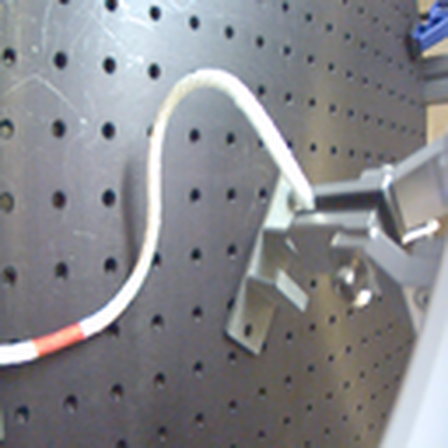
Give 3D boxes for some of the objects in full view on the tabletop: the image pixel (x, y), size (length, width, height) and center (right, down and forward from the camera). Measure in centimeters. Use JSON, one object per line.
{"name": "metal bracket", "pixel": [264, 285], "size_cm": [8.1, 3.0, 2.8], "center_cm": [3.4, 2.0, 21.8]}

